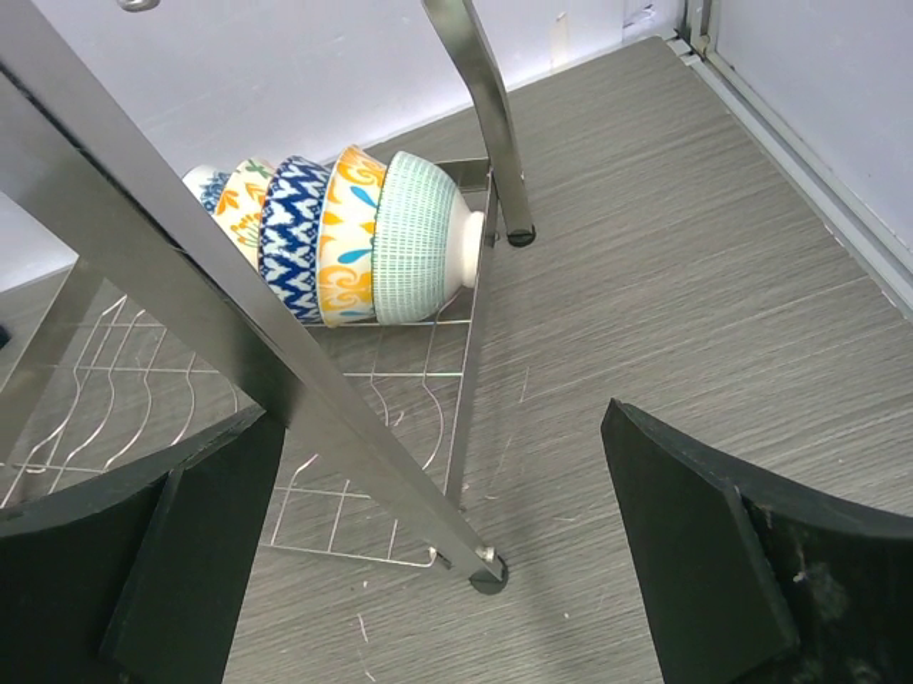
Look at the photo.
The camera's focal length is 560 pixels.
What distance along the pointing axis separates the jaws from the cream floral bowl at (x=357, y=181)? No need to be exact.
Around 20 cm forward.
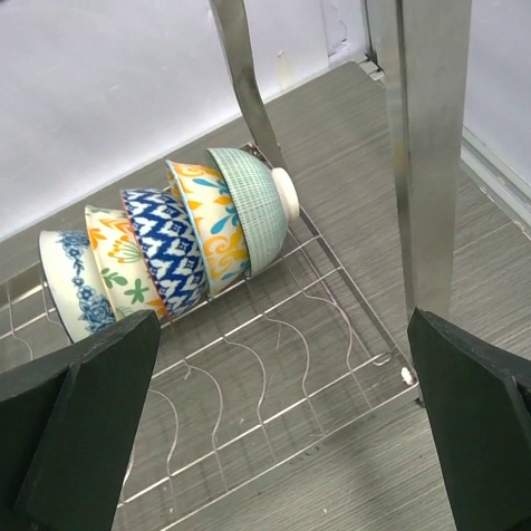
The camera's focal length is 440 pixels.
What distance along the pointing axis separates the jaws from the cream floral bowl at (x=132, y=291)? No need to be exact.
Around 11 cm forward.
